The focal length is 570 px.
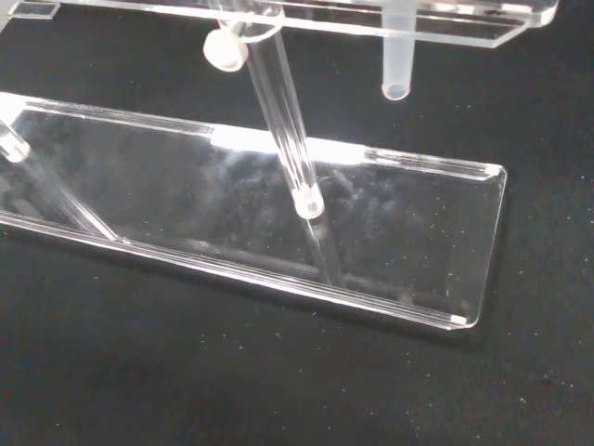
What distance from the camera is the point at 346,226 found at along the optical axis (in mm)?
313

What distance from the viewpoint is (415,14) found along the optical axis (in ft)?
0.460

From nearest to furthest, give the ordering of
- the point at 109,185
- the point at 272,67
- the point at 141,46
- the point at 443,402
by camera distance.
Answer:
1. the point at 272,67
2. the point at 443,402
3. the point at 109,185
4. the point at 141,46

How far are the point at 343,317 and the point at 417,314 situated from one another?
1.44 inches

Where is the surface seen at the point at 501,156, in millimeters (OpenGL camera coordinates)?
(114, 38, -321)

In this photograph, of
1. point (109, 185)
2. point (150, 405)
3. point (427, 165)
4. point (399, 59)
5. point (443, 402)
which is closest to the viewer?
point (399, 59)

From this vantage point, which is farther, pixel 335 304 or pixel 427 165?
pixel 427 165

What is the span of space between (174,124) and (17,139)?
0.344 feet

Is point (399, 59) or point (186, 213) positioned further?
point (186, 213)

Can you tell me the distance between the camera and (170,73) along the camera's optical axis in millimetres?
405

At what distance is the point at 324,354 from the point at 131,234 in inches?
5.44

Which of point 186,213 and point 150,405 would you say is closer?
point 150,405

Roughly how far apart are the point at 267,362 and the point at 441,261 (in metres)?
0.103

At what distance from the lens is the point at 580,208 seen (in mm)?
297

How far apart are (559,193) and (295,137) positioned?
14.8cm

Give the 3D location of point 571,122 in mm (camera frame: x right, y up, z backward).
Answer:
(154, 58, -325)

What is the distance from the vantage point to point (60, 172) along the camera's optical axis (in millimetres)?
372

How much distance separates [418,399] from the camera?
263mm

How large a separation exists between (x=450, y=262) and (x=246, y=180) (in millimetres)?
129

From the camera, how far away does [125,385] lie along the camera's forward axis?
291mm

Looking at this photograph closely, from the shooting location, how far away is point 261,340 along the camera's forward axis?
0.290 meters

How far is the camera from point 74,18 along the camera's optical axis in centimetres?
45.9

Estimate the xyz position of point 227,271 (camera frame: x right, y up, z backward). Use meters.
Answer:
(-0.040, -0.026, -0.313)
